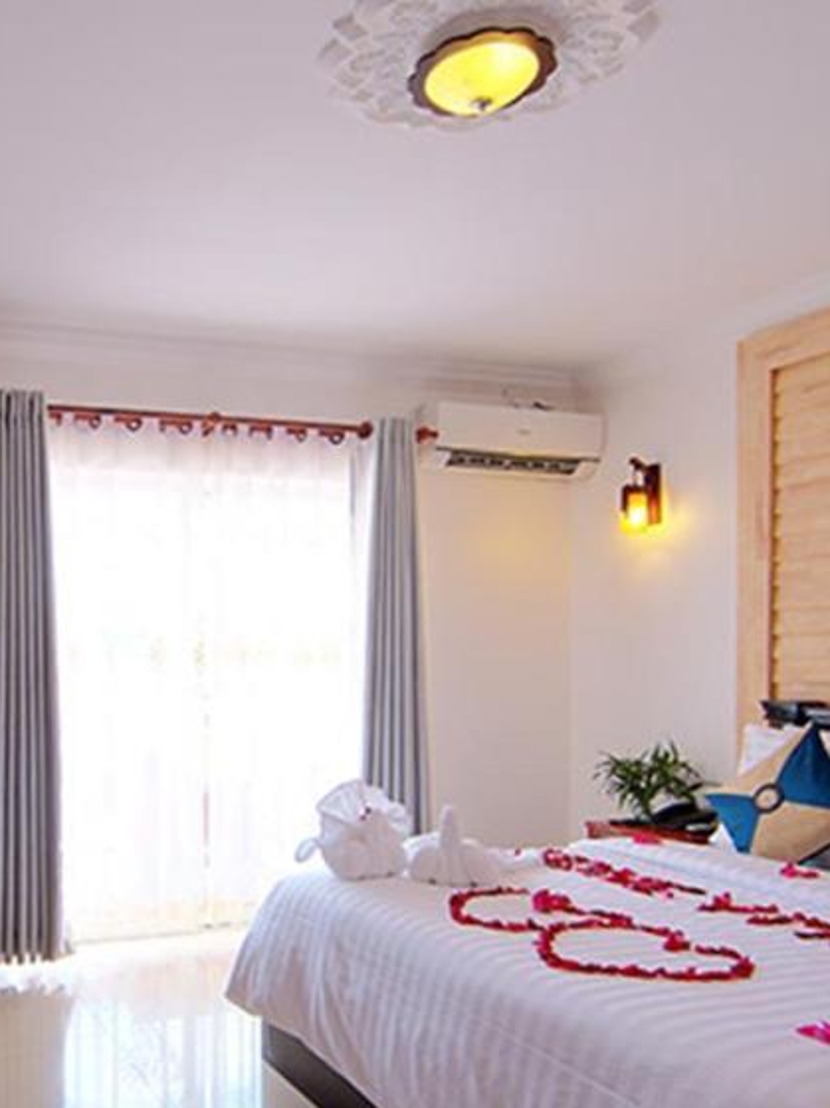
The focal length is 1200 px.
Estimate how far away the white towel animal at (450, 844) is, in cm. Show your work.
Endpoints: (440, 813), (504, 876)
Real size ~ 24.8 cm
Size in the image = sqrt((504 - 440)**2 + (876 - 813)**2) = 90 px
Depth = focal length * real size / size in the image = 1200 * 24.8 / 90 = 330.7 cm
